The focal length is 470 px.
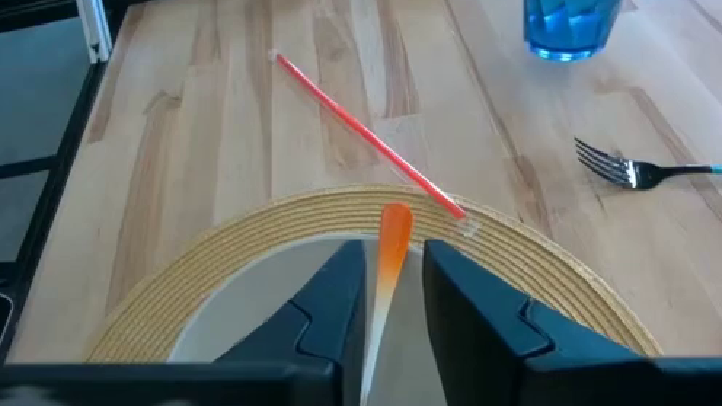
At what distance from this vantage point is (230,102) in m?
0.441

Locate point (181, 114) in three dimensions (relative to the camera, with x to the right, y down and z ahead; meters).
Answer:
(-0.169, -0.084, 0.442)

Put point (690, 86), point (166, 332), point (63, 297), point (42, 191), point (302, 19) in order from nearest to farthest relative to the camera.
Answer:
point (166, 332)
point (63, 297)
point (690, 86)
point (42, 191)
point (302, 19)

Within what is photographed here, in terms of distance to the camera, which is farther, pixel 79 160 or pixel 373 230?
pixel 79 160

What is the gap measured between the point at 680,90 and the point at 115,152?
0.480 meters

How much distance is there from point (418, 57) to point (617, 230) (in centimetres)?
23.1

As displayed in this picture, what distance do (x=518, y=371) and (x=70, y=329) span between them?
352mm

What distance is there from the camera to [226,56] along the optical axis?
19.11 inches

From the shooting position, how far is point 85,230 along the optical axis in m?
0.377

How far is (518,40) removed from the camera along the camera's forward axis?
0.431 meters

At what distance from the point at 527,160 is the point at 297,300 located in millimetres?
312

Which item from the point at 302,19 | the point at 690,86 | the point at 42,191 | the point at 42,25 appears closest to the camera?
the point at 690,86

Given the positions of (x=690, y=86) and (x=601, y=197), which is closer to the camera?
(x=601, y=197)

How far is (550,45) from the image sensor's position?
374 millimetres

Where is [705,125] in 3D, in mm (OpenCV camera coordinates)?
(255, -57, 347)

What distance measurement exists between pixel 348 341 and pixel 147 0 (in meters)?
0.635

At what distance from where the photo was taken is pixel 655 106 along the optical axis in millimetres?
364

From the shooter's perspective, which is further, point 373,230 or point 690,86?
point 690,86

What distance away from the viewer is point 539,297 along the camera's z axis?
0.290 metres

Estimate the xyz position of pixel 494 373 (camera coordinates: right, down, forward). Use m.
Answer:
(0.019, 0.025, 0.070)

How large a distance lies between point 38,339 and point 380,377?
0.240 m

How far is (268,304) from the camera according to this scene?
0.270m

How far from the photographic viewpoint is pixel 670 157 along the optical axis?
0.336 m
